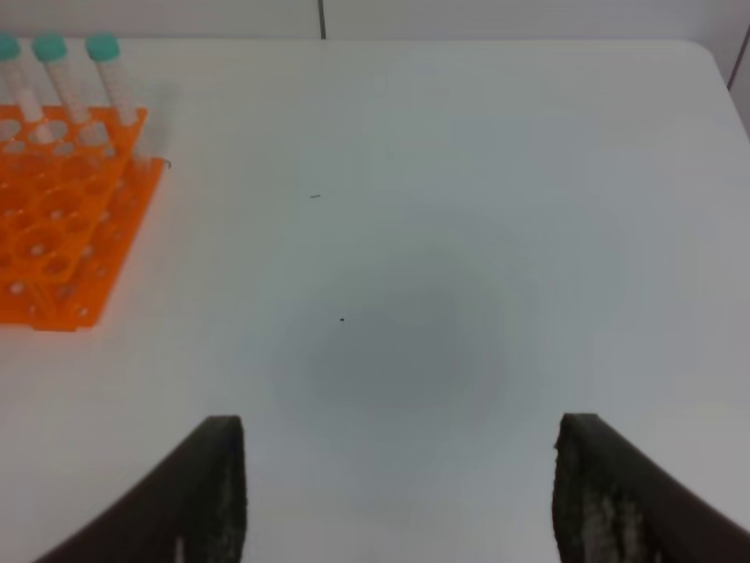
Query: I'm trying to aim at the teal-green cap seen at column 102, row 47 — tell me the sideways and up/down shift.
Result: 17.1 centimetres to the left; 3.3 centimetres up.
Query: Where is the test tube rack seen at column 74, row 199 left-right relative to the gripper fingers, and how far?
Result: 18.6 centimetres to the left.
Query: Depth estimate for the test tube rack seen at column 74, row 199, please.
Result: 46.1 centimetres.
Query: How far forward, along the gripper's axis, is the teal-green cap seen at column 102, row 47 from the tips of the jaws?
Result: 40.3 centimetres.
